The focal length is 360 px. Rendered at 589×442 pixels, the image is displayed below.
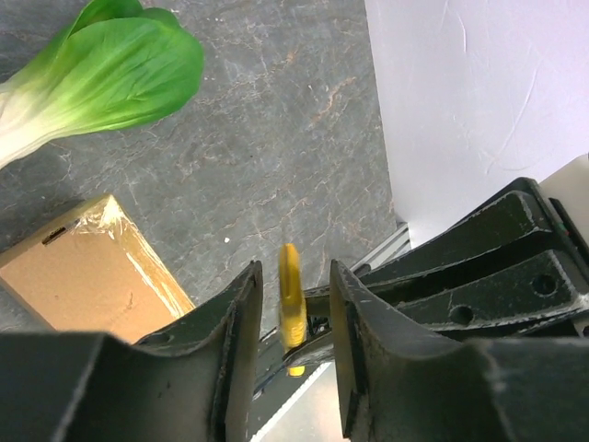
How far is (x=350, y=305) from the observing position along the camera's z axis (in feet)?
0.315

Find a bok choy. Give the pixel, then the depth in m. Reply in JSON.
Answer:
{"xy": [92, 74], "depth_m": 0.264}

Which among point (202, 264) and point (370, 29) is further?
point (370, 29)

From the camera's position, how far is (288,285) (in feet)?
0.445

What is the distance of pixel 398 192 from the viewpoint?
0.833m

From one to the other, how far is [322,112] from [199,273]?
1.107 feet

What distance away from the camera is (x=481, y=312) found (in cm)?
14.4

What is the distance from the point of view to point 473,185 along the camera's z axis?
2.417 feet

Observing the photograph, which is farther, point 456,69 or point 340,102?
point 456,69

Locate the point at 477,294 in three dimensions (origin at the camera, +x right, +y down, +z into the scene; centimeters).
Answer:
(7.3, 3.0, 14.7)

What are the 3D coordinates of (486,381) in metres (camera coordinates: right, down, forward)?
(0.016, 0.014, 0.031)

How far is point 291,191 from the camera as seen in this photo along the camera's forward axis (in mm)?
540

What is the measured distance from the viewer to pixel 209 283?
1.408ft

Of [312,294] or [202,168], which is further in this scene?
[202,168]

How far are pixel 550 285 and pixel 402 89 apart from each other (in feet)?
2.282

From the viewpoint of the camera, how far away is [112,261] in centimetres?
29.2

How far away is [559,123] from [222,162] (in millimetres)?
580

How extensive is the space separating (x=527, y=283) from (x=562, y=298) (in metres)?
0.012
